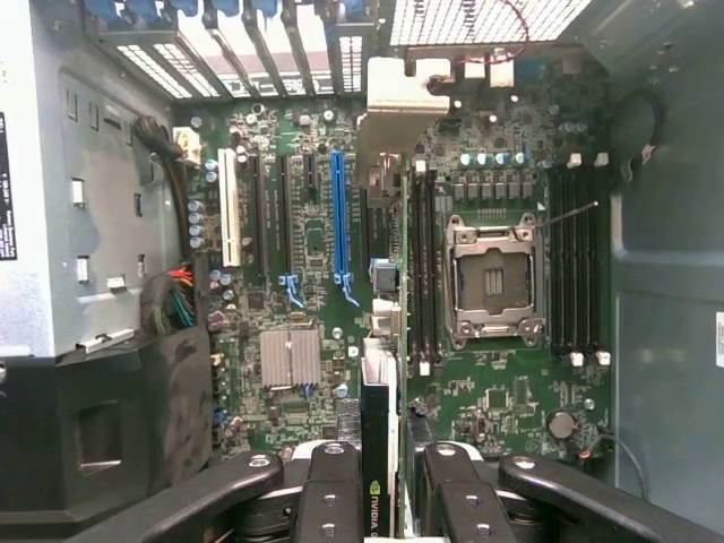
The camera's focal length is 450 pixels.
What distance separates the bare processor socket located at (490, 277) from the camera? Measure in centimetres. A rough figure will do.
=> Roughly 34cm.
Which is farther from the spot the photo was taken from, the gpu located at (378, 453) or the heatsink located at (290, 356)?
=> The heatsink sits farther back.
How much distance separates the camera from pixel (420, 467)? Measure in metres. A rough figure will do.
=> 0.11m from the camera.
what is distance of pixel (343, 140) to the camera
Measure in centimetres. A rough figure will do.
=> Somewhere near 34cm.
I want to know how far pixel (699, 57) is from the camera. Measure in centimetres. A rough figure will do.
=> Maybe 24cm.
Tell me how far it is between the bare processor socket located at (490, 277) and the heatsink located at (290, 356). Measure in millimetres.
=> I get 164mm.
